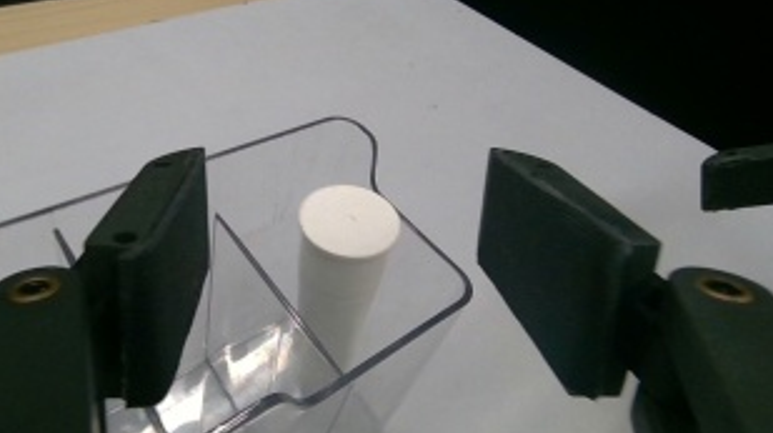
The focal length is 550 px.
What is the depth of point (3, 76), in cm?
30.6
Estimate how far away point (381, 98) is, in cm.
35.8
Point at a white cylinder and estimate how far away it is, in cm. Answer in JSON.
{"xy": [346, 261], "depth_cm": 14.3}
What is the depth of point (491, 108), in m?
0.37
